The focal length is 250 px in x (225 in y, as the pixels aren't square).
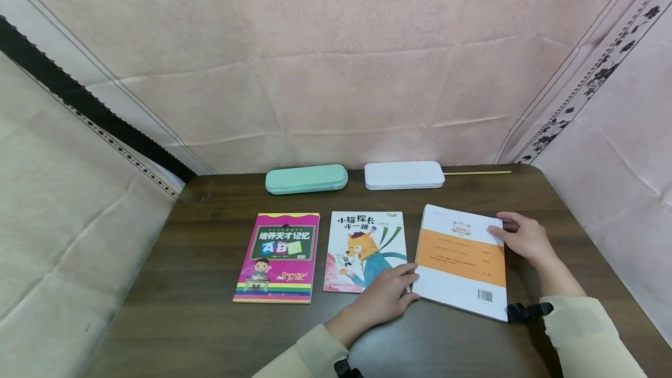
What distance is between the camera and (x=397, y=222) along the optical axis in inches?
23.20

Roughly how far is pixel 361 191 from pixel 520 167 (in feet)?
1.49

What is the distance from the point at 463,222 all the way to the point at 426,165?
19.5 cm

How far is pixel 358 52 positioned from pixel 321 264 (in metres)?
0.46

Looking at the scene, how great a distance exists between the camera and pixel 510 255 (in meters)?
0.53

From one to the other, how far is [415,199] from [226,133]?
495mm

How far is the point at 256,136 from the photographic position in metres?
0.60

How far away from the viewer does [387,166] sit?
0.68 metres

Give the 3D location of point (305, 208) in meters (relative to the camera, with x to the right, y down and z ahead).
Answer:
(-0.082, 0.054, 0.634)

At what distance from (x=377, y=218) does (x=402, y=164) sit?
19.4cm

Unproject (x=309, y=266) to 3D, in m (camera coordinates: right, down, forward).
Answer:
(-0.061, 0.183, 0.532)

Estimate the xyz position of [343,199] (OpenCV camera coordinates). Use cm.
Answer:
(1.5, 3.0, 65.3)

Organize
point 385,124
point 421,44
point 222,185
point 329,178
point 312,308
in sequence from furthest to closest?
point 222,185
point 329,178
point 385,124
point 312,308
point 421,44

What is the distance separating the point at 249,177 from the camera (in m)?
0.74

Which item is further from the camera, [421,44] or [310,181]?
[310,181]

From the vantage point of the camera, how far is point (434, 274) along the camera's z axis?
50.0 cm

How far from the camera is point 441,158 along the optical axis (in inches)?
26.86

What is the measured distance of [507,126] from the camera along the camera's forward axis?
23.67 inches

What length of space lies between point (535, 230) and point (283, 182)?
22.02 inches

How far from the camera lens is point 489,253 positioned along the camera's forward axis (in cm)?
52.3

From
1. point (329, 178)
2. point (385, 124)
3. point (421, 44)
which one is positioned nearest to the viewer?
point (421, 44)
